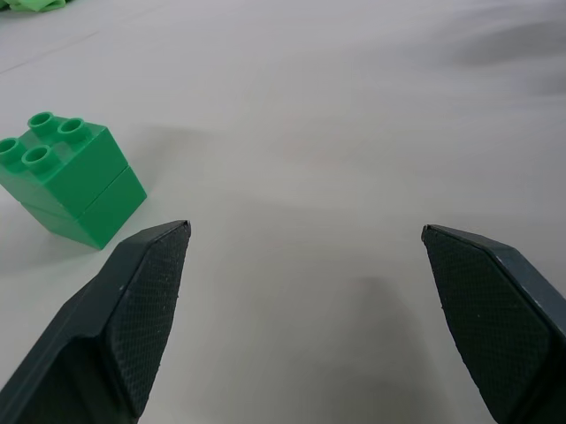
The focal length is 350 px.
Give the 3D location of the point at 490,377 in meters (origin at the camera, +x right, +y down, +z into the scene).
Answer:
(0.042, 0.033, 0.069)

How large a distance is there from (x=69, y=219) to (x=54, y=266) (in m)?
0.023

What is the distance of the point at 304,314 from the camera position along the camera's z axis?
0.109 meters

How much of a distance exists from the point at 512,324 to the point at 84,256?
14.9 cm

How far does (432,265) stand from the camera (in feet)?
0.326

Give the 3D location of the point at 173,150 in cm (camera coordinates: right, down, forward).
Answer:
(-5.7, -3.3, 18.3)

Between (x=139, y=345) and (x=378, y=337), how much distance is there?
6.4 cm

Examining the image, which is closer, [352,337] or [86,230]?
[352,337]

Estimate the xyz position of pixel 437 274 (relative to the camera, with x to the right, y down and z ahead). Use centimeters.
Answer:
(4.2, 1.7, 9.5)

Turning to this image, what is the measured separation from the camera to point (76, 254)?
14.6 cm

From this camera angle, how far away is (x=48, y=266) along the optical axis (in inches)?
5.64

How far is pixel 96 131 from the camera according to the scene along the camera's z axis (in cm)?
13.6

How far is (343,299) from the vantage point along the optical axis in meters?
0.111

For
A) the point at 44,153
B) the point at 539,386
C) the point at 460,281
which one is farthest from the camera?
the point at 44,153

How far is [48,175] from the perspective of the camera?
0.123 m

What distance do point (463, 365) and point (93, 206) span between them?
0.456 ft

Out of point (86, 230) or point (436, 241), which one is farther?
point (86, 230)

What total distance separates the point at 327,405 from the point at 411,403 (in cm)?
2.1

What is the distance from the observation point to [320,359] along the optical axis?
3.89 inches

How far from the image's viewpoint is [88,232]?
14.0 centimetres

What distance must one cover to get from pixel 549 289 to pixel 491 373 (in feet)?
0.067

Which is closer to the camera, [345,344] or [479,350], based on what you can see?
[479,350]

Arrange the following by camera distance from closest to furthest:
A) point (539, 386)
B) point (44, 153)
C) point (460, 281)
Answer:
point (539, 386) < point (460, 281) < point (44, 153)
